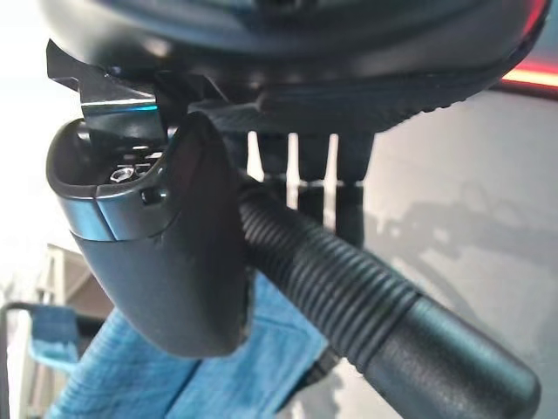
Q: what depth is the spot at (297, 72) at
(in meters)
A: About 0.05 meters.
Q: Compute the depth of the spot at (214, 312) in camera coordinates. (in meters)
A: Its depth is about 0.08 meters.
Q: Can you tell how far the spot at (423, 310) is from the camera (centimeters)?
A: Roughly 8 centimeters from the viewpoint.
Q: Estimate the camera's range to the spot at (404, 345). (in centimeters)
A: Approximately 7 centimeters.
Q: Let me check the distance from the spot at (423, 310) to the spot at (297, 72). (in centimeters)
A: About 7 centimeters, straight-line.
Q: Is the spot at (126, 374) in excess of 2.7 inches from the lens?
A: Yes.
